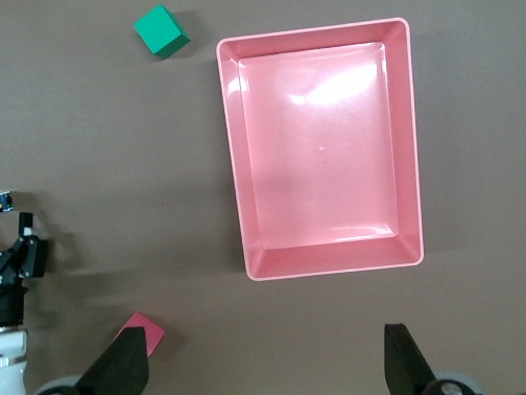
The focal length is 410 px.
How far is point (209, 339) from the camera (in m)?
0.68
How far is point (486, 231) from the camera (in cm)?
63.6
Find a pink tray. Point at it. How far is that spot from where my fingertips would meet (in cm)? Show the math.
Where the fingertips would meet: at (265, 330), depth ≈ 16.4 cm
Pink tray: at (318, 98), depth ≈ 61.0 cm
Ahead = object depth - fingertip depth = 61.0 - 16.4 = 44.6 cm
Right of the fingertips ≈ 5.1 cm
Down from the fingertips ≈ -18.7 cm
Distance = √(ahead² + right² + down²) = √(44.6² + 5.1² + (-18.7)²) = 48.6 cm
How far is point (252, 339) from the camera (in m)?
0.68
